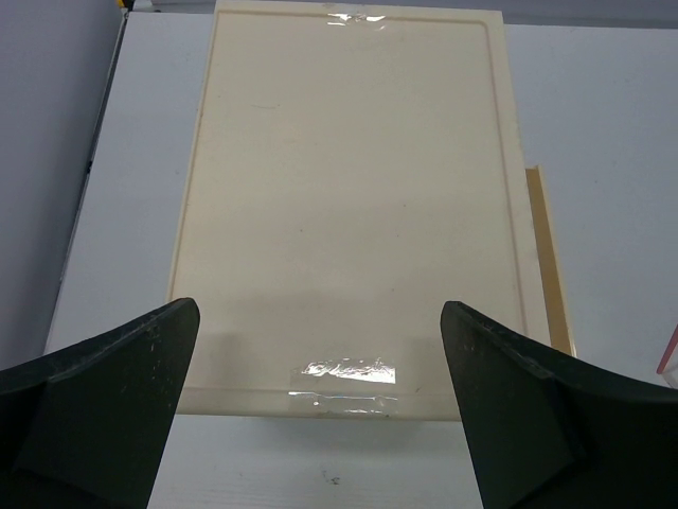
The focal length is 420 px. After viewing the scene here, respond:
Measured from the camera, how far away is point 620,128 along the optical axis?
1.640 feet

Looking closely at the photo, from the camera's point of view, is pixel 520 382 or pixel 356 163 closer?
pixel 520 382

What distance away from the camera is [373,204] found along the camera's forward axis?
0.20 meters

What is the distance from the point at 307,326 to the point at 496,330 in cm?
8.7

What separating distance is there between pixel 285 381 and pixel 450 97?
6.61 inches

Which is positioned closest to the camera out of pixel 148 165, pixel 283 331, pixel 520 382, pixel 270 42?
pixel 520 382

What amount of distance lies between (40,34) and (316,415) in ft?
1.67

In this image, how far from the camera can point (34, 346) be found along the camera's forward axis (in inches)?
16.56

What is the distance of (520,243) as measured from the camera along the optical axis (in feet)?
0.63

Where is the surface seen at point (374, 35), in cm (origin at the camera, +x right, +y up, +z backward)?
(2.4, 12.9, -23.5)

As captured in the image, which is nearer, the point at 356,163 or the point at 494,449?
the point at 494,449

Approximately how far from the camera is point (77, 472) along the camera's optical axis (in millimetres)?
80

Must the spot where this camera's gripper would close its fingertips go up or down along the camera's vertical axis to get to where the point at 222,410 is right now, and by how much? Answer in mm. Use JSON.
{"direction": "down", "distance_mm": 43}

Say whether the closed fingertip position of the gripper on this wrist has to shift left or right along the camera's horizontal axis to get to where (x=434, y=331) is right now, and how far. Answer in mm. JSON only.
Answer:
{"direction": "right", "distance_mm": 49}

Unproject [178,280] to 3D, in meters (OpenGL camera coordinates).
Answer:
(-0.068, -0.008, -0.182)

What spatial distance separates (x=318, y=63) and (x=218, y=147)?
75 millimetres

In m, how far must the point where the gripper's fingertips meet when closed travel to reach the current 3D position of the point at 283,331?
0.04

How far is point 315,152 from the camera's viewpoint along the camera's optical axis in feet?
0.68

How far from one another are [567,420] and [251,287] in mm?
136

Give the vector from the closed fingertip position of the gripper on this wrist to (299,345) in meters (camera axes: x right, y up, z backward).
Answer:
(-0.009, -0.019, -0.026)

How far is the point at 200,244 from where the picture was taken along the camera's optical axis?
188 millimetres

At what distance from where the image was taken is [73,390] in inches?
3.07

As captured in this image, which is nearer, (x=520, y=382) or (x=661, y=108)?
(x=520, y=382)

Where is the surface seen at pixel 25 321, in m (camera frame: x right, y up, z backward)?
(-0.314, -0.062, -0.419)

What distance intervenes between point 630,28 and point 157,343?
717 millimetres

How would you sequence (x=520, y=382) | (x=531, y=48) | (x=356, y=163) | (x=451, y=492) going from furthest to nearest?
1. (x=531, y=48)
2. (x=451, y=492)
3. (x=356, y=163)
4. (x=520, y=382)

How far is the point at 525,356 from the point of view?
0.09 meters
